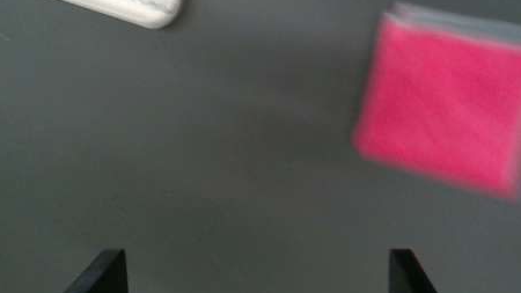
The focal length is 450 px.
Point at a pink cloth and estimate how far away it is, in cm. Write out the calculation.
Location: (454, 100)
Opposite edges: (434, 176), (469, 35)
Span in pixels = sqrt((469 - 434)^2 + (176 - 35)^2) = 145 px
Physical span ≈ 11.1 cm
Depth = focal length * physical span / span in pixels = 450 * 11.1 / 145 = 34.4 cm
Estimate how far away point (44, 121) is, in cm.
52.0
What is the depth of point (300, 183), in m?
0.416
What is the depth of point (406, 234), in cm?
38.9
